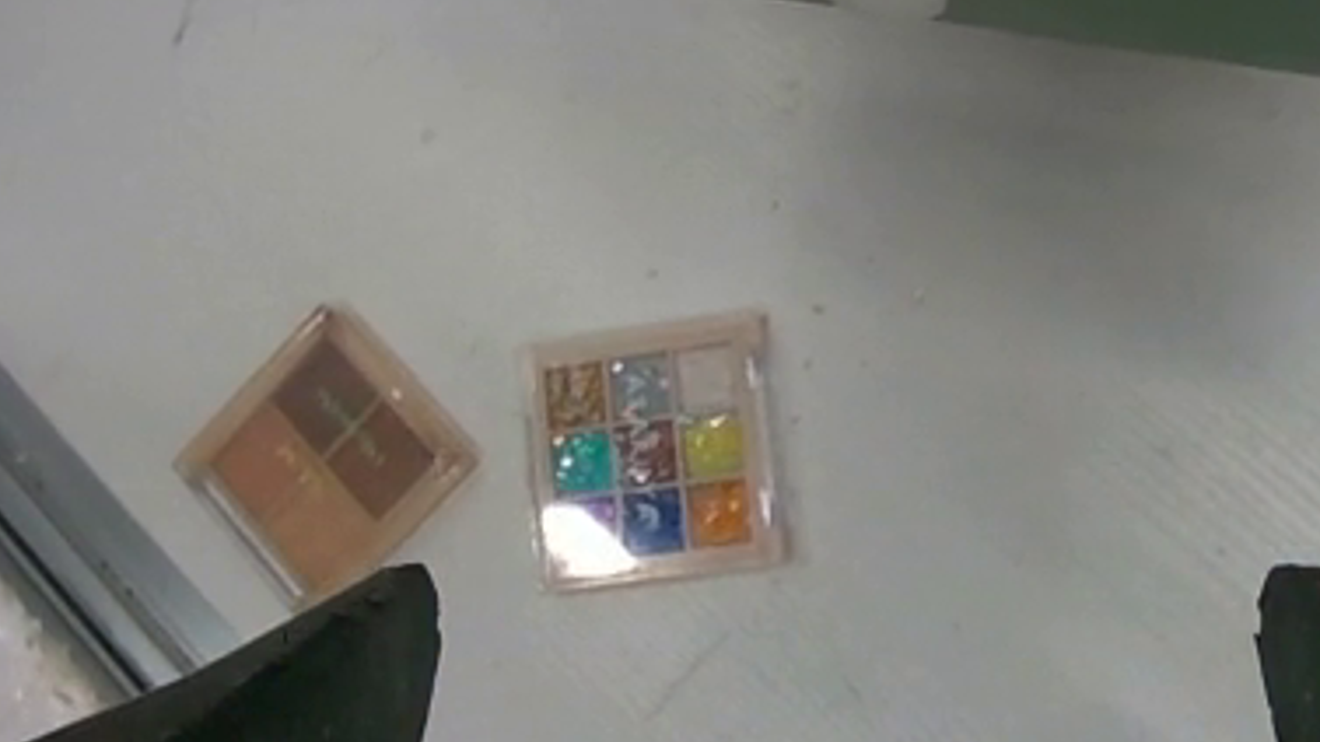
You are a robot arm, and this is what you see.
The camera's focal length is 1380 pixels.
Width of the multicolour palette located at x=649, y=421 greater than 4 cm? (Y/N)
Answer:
Y.
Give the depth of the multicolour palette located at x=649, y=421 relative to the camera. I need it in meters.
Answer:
0.386 m.
